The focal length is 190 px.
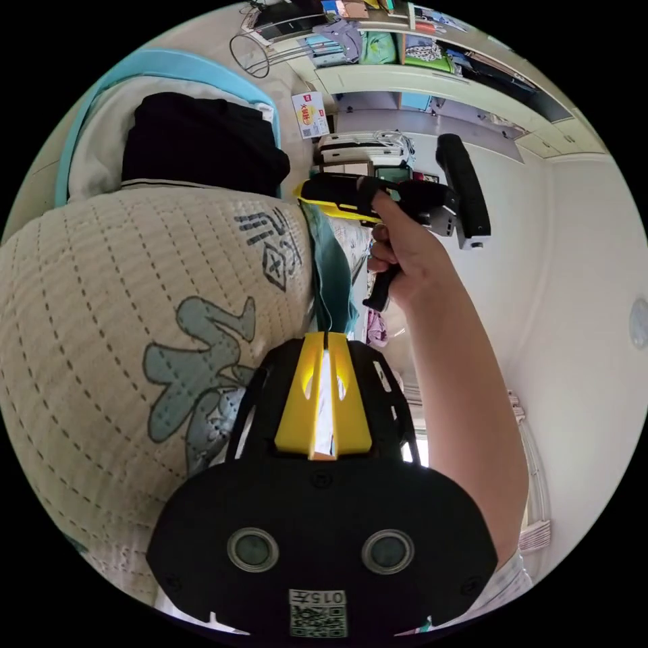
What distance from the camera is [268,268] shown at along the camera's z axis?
0.15 metres

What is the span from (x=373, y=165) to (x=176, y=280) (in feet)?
7.97

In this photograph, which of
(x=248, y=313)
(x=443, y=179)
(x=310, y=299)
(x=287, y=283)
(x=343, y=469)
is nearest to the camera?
(x=343, y=469)

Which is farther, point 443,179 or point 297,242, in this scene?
point 443,179

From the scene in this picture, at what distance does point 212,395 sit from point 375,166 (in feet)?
8.13

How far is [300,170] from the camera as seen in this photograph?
133.2cm

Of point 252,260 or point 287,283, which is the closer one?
point 252,260

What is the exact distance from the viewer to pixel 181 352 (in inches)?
2.93

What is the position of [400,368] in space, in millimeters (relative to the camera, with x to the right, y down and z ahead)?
(1327, 680, 3241)

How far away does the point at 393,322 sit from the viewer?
2.86 metres

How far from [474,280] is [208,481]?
3.18 m

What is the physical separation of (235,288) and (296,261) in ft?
0.36

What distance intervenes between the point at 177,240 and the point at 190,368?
0.07 meters

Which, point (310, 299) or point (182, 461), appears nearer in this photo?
point (182, 461)

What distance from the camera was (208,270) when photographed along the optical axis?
9.5cm

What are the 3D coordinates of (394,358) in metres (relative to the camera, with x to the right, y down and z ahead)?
(1.183, 0.484, 3.191)

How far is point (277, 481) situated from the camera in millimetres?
44

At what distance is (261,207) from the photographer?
0.17 meters

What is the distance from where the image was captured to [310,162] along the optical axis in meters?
1.47

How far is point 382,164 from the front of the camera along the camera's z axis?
60.78 inches

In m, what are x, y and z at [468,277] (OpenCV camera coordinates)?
(2.050, -0.773, 2.228)

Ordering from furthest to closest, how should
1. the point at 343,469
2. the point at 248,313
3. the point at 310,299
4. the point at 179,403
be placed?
the point at 310,299 → the point at 248,313 → the point at 179,403 → the point at 343,469

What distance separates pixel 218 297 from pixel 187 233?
0.04 m
